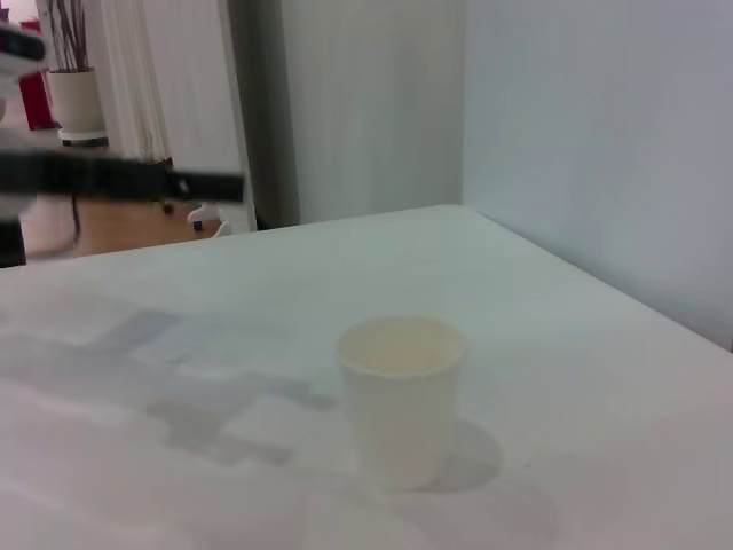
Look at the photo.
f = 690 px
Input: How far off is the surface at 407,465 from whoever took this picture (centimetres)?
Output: 39.9 centimetres.
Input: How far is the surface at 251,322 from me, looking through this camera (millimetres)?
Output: 591 millimetres.
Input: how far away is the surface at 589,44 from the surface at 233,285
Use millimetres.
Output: 391 millimetres.
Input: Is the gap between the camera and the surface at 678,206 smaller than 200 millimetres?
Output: No.
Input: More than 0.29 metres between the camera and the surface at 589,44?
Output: Yes.
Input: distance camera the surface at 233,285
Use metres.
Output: 0.662 metres.
